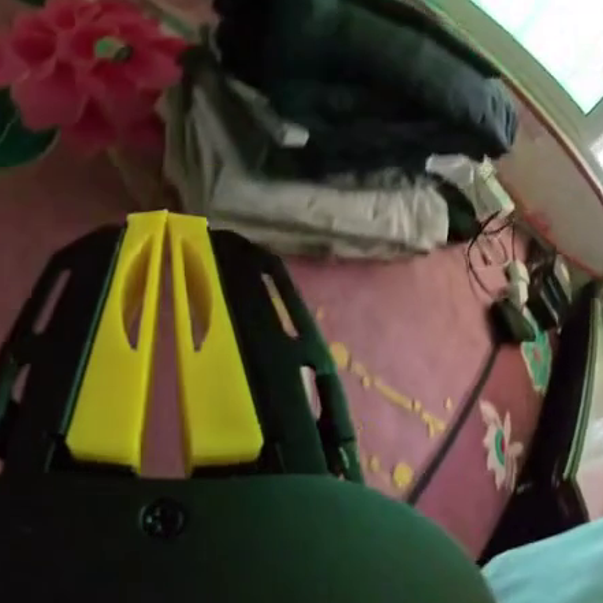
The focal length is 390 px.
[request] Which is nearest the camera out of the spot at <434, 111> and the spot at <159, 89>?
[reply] the spot at <434, 111>
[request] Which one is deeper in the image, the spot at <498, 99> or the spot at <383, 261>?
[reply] the spot at <383, 261>
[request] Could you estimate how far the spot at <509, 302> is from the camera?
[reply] 71.0 centimetres
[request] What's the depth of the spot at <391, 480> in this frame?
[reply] 44.2 centimetres
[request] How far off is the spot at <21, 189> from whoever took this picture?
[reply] 32.6 centimetres
